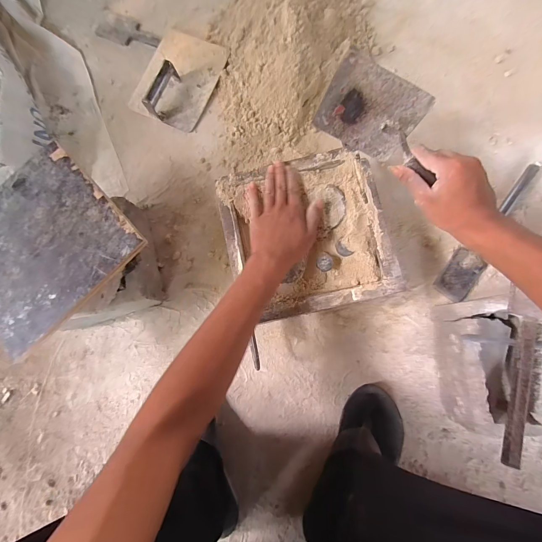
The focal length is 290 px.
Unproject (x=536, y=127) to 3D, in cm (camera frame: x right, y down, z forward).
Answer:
(52.7, -28.6, 57.7)

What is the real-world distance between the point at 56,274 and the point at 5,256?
89 mm

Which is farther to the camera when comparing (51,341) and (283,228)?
(51,341)

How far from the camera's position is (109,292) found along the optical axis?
466 mm

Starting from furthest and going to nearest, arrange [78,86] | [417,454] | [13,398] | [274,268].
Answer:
[78,86] → [13,398] → [417,454] → [274,268]

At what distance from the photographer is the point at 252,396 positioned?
539 millimetres

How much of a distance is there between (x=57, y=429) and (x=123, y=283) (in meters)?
0.327

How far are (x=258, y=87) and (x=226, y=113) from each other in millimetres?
83

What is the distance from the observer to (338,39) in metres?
0.581

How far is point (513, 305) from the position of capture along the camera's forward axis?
43.3cm

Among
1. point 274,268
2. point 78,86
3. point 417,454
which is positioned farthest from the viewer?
point 78,86

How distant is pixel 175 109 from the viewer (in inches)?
24.64

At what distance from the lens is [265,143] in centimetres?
60.4

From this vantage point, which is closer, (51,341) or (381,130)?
(381,130)

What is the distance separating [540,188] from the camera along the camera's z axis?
562 millimetres

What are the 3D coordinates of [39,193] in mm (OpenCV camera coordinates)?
(-360, -121, 452)

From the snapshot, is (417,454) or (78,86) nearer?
(417,454)

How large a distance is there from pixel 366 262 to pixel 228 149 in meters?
0.379

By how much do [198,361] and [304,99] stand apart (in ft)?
1.751

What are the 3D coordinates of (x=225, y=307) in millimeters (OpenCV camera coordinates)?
(-54, 43, 346)

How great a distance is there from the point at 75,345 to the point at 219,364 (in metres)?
0.420

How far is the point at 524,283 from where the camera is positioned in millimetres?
304

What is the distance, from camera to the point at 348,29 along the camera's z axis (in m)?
0.597
